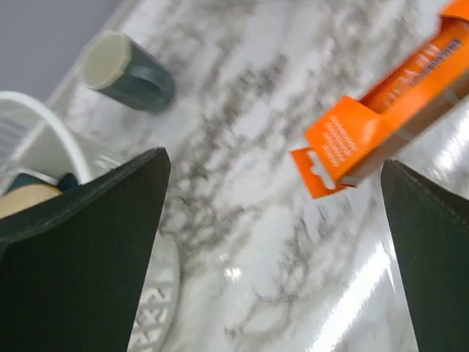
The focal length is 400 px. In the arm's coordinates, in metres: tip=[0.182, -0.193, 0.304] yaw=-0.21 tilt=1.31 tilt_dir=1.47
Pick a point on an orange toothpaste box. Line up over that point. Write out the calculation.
Orange toothpaste box: pixel (359, 134)
Where the gripper would land: (392, 246)
Gap right in the picture ~ 0.023 m (as if seen from straight overhead; perspective puts the point's pixel left of the landing spot)
Gap up in the picture ~ 0.032 m
Picture right, in the arm's axes = (cos(yaw), sin(yaw)) = (cos(-0.21), sin(-0.21)) = (0.978, -0.208)
Picture up, in the arm's axes = (-sin(yaw), cos(yaw)) = (0.208, 0.978)
Move = gap right * picture right + gap up * picture up = 0.023 * (0.978, -0.208) + 0.032 * (0.208, 0.978) = (0.029, 0.027) m
New position = tip + move = (0.182, -0.193) + (0.029, 0.027) = (0.211, -0.166) m
Distance to move = sqrt(0.029**2 + 0.027**2) = 0.040 m
Already lined up (within 0.02 m)? 0.040 >= 0.02, so no
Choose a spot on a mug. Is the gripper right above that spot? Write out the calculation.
Mug: pixel (116, 68)
Where the gripper would land: (392, 246)
Gap right in the picture ~ -0.305 m
Gap up in the picture ~ 0.218 m
Picture right, in the arm's axes = (cos(yaw), sin(yaw)) = (cos(-0.21), sin(-0.21)) = (0.978, -0.208)
Picture up, in the arm's axes = (-sin(yaw), cos(yaw)) = (0.208, 0.978)
Move = gap right * picture right + gap up * picture up = -0.305 * (0.978, -0.208) + 0.218 * (0.208, 0.978) = (-0.253, 0.277) m
New position = tip + move = (0.182, -0.193) + (-0.253, 0.277) = (-0.071, 0.084) m
Distance to move = sqrt((-0.253)**2 + 0.277**2) = 0.375 m
Lined up (within 0.02 m)? 0.375 >= 0.02, so no
